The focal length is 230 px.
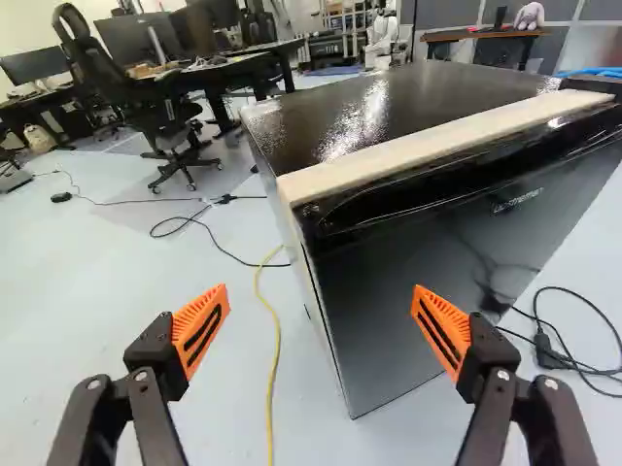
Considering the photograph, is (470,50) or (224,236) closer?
(224,236)

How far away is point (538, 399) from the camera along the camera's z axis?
3.79 inches

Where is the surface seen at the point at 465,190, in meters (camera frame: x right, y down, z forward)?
(0.135, -0.050, 0.215)

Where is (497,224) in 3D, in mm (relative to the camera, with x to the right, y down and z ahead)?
(208, -22, 270)

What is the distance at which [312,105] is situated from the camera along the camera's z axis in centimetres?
38.6

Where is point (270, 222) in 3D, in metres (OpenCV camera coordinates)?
(-0.322, -0.135, 1.503)

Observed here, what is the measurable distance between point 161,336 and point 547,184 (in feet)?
1.261

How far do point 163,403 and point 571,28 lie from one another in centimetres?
391.8

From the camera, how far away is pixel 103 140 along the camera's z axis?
3.681 metres

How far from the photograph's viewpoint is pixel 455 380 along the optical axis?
125mm

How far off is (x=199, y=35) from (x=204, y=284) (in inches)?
75.68

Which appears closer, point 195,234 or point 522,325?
point 522,325

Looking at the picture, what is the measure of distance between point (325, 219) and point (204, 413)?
0.933 meters

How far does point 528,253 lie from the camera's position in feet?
1.241

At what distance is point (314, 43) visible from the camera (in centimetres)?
460.1

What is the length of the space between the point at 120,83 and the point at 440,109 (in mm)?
1895

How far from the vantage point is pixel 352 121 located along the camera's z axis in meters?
0.304

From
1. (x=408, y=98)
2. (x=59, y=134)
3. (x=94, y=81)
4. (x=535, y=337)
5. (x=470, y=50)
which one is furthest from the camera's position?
(x=59, y=134)

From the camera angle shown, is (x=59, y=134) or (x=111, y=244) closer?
(x=111, y=244)

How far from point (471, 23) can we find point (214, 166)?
2999mm

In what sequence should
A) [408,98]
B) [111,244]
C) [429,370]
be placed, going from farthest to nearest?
[111,244]
[429,370]
[408,98]

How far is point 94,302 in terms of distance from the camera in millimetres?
1210

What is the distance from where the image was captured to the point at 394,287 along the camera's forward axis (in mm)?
274
